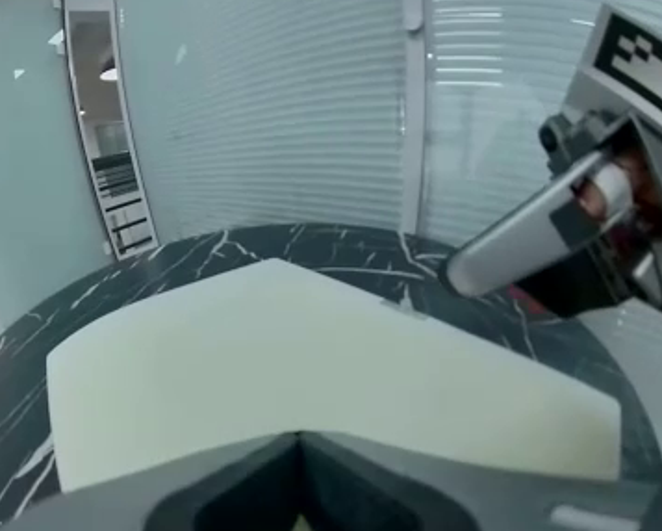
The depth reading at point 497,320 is 30 cm.
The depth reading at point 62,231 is 127 cm.
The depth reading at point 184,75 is 69 cm.
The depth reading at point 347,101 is 53 cm.
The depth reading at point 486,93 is 41 cm.
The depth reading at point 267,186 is 71 cm.
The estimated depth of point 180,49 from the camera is 65 cm.
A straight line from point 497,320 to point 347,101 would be 47 cm long.
